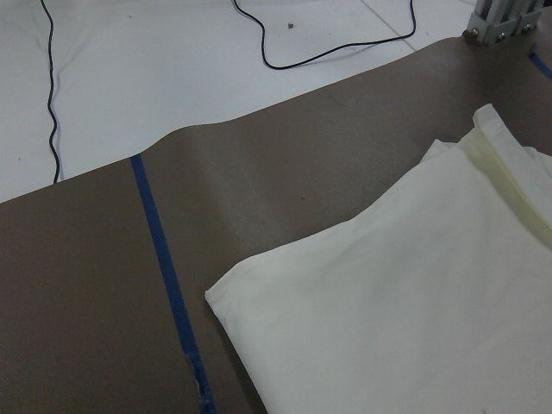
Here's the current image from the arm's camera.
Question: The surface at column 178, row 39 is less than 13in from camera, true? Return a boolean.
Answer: False

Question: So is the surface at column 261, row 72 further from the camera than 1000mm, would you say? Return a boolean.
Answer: False

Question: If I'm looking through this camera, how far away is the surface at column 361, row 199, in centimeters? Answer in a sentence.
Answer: From the lens, the surface at column 361, row 199 is about 32.9cm away.

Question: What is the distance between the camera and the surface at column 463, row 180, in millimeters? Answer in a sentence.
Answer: The distance between the lens and the surface at column 463, row 180 is 326mm.

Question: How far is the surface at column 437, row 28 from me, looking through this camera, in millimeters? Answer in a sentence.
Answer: From the viewpoint of this photo, the surface at column 437, row 28 is 617mm away.

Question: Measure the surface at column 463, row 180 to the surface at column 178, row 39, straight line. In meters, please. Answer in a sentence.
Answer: The estimated distance from the surface at column 178, row 39 to the surface at column 463, row 180 is 0.528m.

